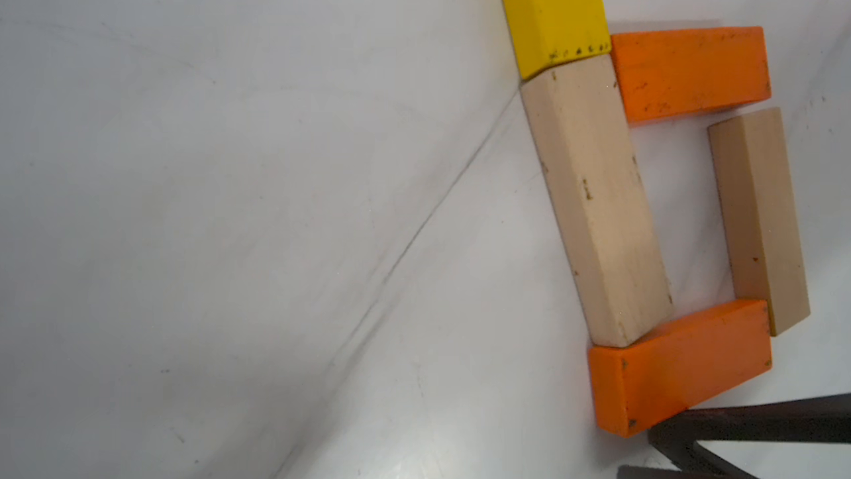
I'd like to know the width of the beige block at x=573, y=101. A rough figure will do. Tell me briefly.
Around 3 cm across.

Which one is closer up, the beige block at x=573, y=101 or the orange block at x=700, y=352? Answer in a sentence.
The beige block is in front.

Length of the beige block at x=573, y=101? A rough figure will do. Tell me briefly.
Best guess, 9 cm.

